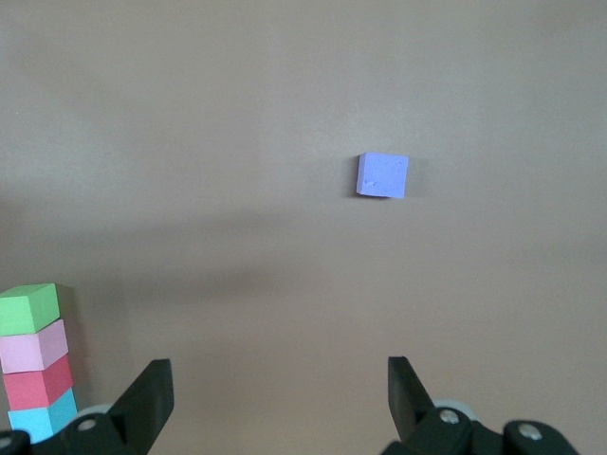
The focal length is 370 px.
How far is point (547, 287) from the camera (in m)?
0.596
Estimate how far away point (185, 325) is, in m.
0.608
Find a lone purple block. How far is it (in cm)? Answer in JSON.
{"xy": [384, 174], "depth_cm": 50.9}
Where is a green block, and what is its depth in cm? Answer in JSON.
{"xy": [28, 307], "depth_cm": 52.4}
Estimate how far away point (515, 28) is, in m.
0.538
